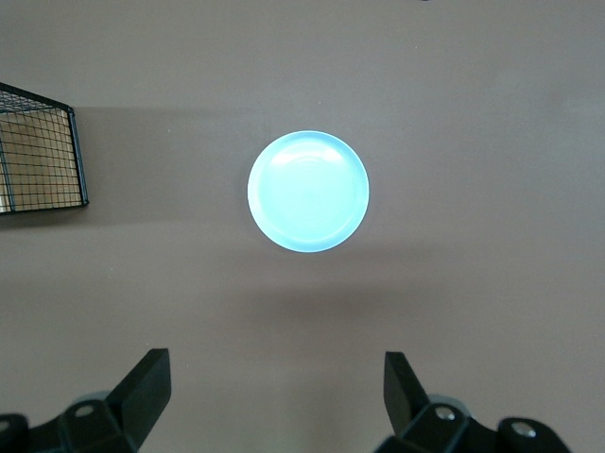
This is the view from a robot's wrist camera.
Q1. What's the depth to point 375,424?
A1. 62 cm from the camera.

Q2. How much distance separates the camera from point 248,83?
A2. It's roughly 55 cm from the lens.

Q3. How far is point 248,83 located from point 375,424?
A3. roughly 59 cm

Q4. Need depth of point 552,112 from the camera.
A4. It's about 54 cm away.

